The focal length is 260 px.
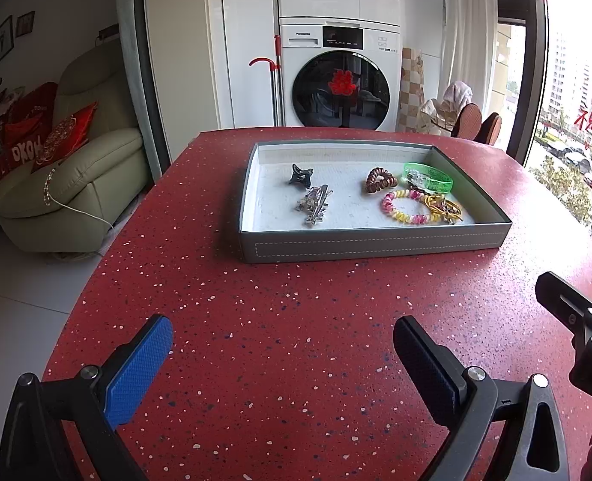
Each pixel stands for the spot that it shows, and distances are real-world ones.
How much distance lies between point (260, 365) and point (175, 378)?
6.2 cm

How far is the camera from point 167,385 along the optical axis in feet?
0.487

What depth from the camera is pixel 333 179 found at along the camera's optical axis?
34.5cm

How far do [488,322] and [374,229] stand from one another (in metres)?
0.135

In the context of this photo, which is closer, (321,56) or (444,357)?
(444,357)

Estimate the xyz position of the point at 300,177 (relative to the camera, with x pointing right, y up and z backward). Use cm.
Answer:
(0.7, 7.9, -32.8)

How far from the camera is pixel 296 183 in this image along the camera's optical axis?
1.108 ft

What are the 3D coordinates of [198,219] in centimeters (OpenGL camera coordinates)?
(-11.2, 2.4, -29.2)

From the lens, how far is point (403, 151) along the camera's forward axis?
0.386 metres

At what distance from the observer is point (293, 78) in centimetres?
111.3

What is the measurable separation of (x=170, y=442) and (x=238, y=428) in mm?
48

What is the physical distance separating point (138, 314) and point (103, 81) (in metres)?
1.523

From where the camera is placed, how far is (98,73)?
0.942 metres

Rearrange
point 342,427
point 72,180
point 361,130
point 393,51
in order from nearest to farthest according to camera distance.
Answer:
point 342,427
point 361,130
point 72,180
point 393,51

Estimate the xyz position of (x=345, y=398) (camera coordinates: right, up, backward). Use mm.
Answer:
(33, -101, -146)

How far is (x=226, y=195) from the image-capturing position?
32.9 cm

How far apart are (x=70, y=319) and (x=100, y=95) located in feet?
4.743

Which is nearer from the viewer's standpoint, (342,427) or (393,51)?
(342,427)

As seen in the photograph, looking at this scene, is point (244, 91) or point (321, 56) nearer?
point (321, 56)

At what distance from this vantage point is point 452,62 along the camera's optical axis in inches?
37.03

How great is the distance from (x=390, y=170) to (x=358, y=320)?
0.261m

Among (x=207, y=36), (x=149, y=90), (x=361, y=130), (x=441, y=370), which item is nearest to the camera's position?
(x=441, y=370)

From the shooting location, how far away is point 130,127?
101.2cm
